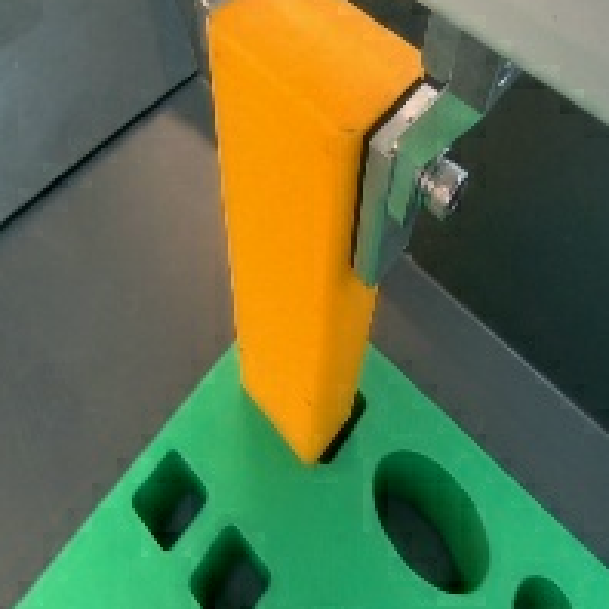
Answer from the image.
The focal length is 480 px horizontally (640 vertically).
the surface at column 373, row 595 depth from viewpoint (cm):
20.7
the surface at column 262, row 487 z-depth (cm):
22.4
the surface at column 376, row 90 distance from viewpoint (cm):
11.0
lens-to-surface at column 573, row 293 distance (cm):
27.7
the surface at column 441, row 7 vs the surface at column 216, row 238 closest:
surface at column 441, row 7
depth at the surface at column 38, row 487 (cm):
26.7
true distance the surface at column 262, row 487 to the surface at column 441, row 7 (cm):
18.3
